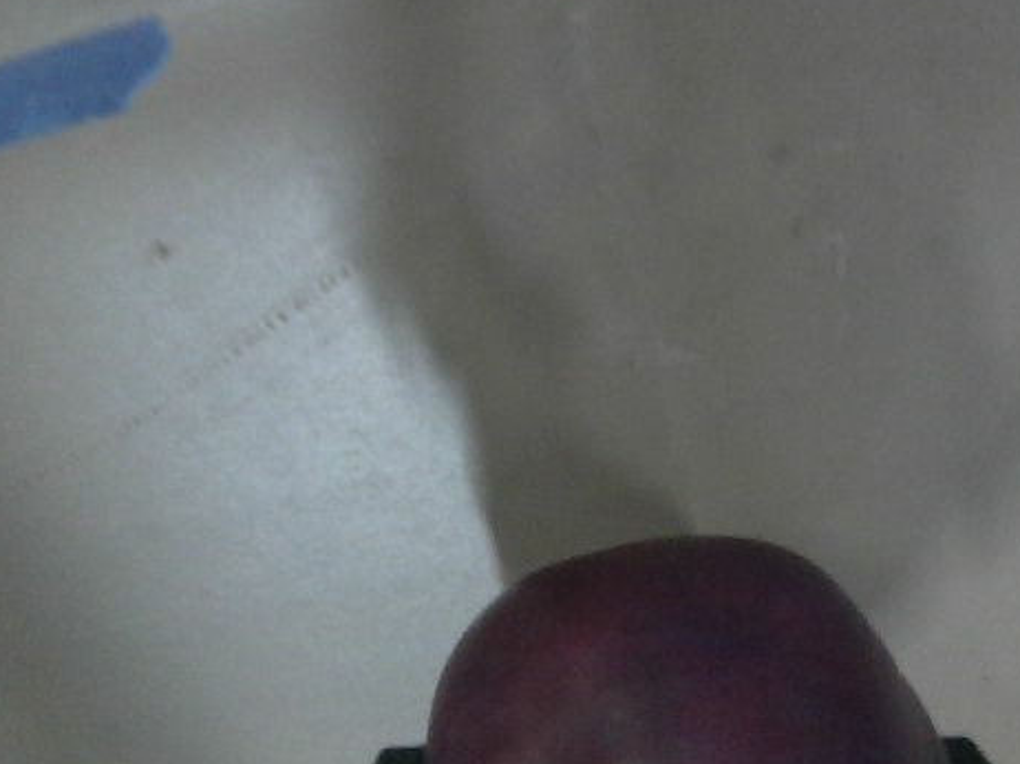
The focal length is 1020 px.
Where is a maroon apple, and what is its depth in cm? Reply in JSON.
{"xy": [683, 751], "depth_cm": 12.8}
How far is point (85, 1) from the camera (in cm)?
12.9
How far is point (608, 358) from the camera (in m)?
0.156
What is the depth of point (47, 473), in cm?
16.5
